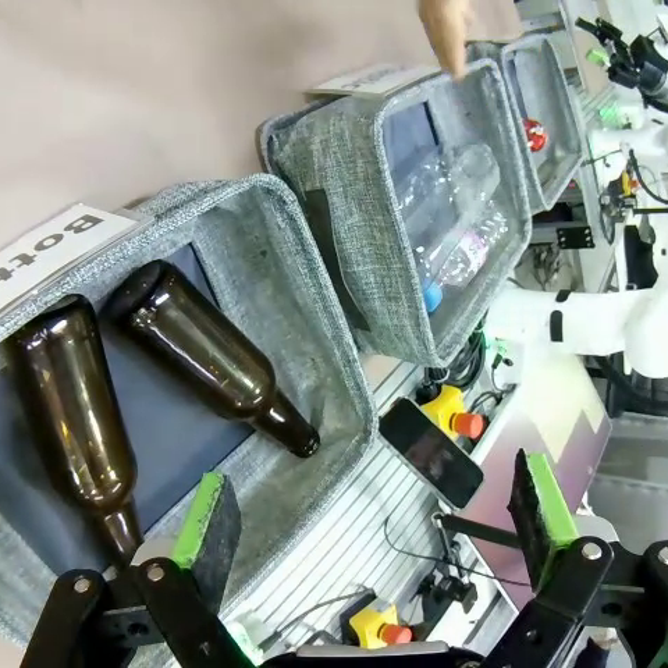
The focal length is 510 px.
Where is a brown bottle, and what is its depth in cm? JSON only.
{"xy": [156, 306], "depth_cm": 28.8}
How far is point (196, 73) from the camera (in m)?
0.340
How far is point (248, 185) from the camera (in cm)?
27.9
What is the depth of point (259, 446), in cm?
39.8
